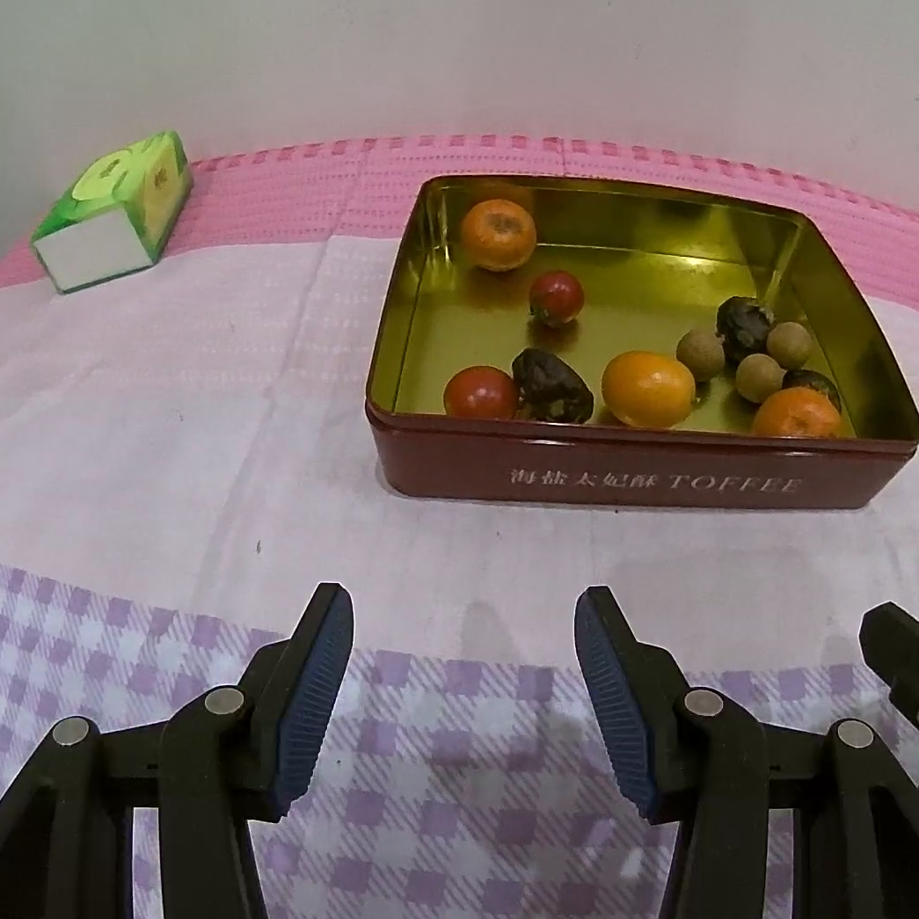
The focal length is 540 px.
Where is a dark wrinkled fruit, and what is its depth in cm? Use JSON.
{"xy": [553, 394], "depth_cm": 20.8}
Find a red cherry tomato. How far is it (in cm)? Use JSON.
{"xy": [480, 394], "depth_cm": 21.4}
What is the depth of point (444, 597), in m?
0.195
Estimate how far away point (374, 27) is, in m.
0.329
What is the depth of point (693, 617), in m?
0.184
